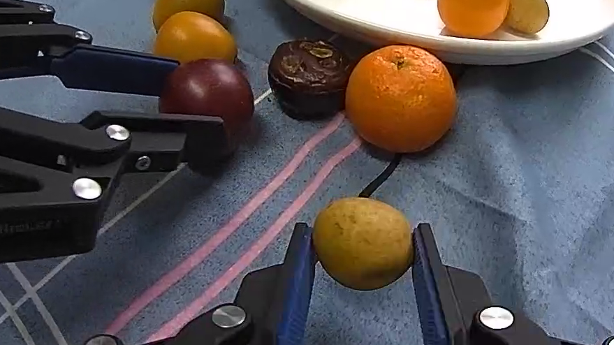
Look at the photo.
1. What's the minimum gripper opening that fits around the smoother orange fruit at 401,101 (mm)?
~45 millimetres
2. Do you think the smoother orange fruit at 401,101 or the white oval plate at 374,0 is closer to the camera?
the smoother orange fruit
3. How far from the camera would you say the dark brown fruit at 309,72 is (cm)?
~18 centimetres
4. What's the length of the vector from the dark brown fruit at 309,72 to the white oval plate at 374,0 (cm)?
~9 centimetres
